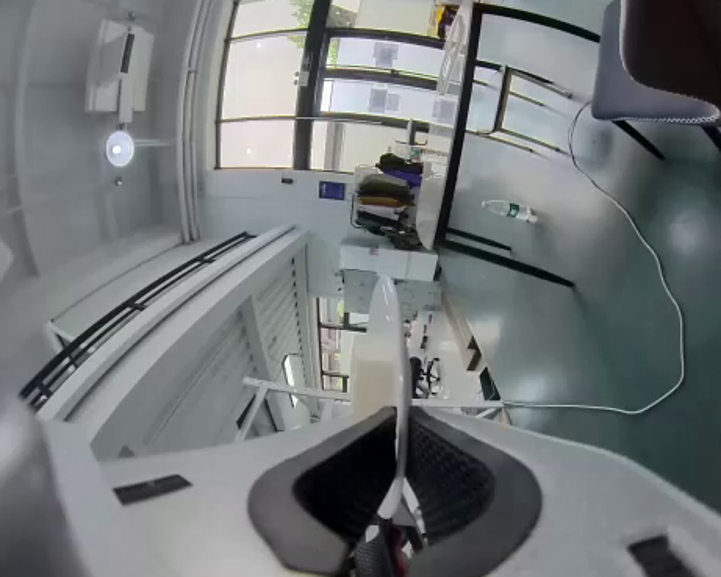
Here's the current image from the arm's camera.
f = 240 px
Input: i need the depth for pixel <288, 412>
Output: 4.35m
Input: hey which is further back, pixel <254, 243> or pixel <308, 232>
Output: pixel <308, 232>
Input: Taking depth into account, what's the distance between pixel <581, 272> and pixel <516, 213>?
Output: 0.61m
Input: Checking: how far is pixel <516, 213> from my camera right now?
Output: 1.26m
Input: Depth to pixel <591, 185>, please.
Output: 0.73m
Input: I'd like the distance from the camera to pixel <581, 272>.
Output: 0.81m
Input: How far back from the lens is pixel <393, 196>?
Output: 3.63m
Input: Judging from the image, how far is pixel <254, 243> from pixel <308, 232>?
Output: 1.27m
